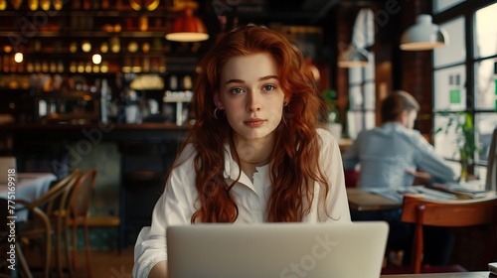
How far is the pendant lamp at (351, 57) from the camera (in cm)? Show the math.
Opposite edges: (338, 59), (367, 59)
Physical size ≈ 35.5 cm
Apparent size = 367 − 338 = 29 px
Focal length ≈ 580 px
Distance from the camera = focal length × physical size ÷ apparent size = 580 × 35.5 ÷ 29 = 710.0 cm
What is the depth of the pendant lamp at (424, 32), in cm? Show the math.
Opposite edges: (401, 36), (448, 36)
Physical size ≈ 35.5 cm
Apparent size = 448 − 401 = 47 px
Distance from the camera = focal length × physical size ÷ apparent size = 580 × 35.5 ÷ 47 = 438.1 cm
